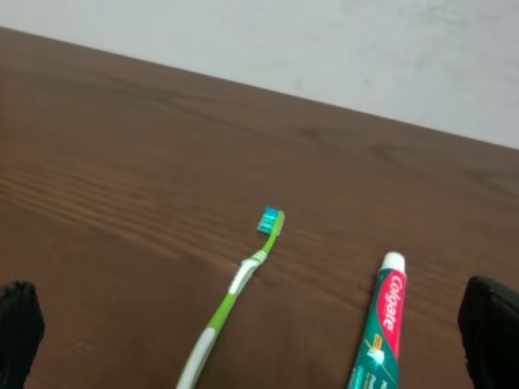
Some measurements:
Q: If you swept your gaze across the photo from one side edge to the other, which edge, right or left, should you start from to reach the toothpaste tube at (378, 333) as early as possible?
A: Right.
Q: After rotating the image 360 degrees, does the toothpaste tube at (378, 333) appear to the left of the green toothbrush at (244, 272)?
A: No.
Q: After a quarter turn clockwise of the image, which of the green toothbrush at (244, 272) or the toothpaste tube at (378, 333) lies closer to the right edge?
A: The green toothbrush.
